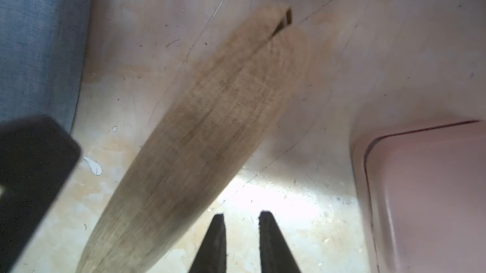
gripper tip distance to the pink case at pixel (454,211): 10.0 cm.
